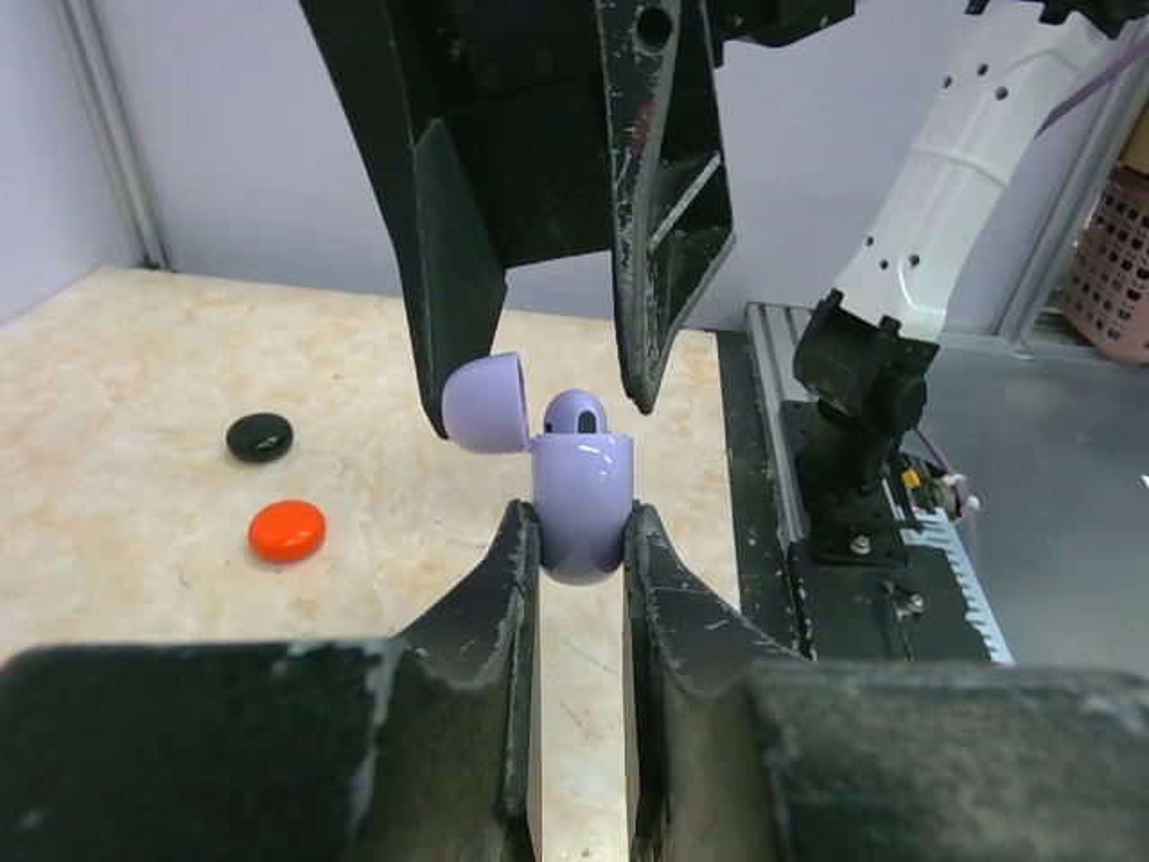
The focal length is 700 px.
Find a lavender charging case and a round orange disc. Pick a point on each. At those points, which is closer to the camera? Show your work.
Lavender charging case: at (580, 462), depth ~ 13.0 cm
Round orange disc: at (284, 534), depth ~ 46.2 cm
Depths: 13.0 < 46.2
Closer to the camera: lavender charging case
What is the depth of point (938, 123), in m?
0.419
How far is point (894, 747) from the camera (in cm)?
3.2
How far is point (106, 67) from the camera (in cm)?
73.1
